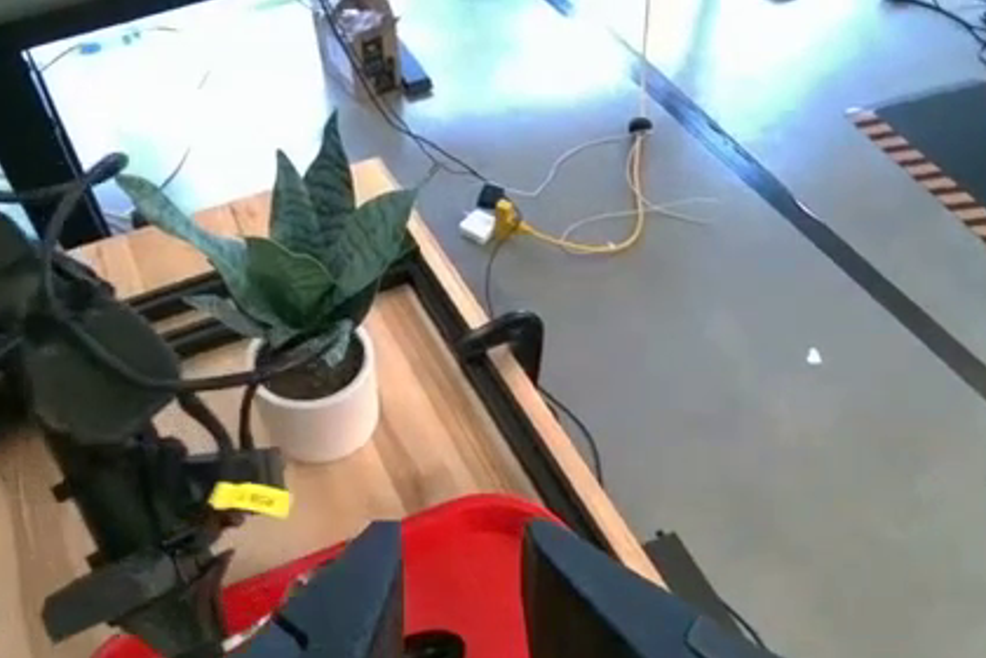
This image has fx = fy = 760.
Question: I'm aiming for the yellow tag at (247, 497): left or right from here?
A: right
B: left
Answer: B: left

Question: how far do I still have to push forward to be even with the yellow tag at (247, 497)
A: 0.282 m
B: 0.145 m
C: 0.038 m
D: 0.075 m
Answer: A: 0.282 m

